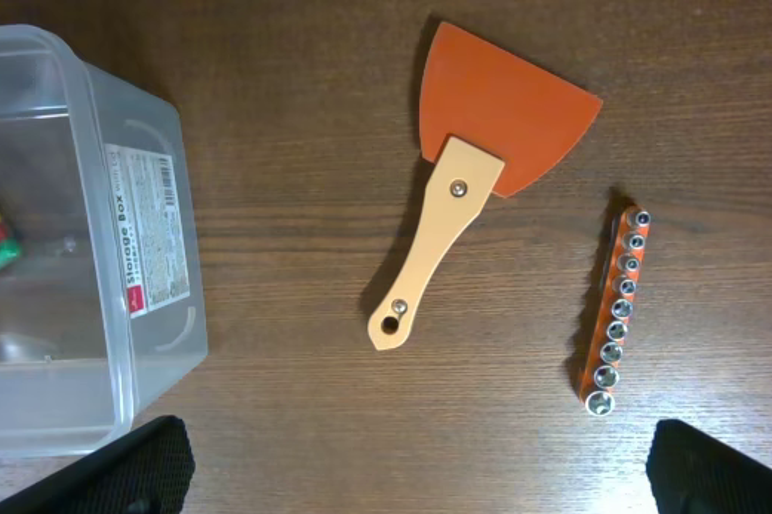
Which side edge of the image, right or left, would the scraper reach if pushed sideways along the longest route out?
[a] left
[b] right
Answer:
a
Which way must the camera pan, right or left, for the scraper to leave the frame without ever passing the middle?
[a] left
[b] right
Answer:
a
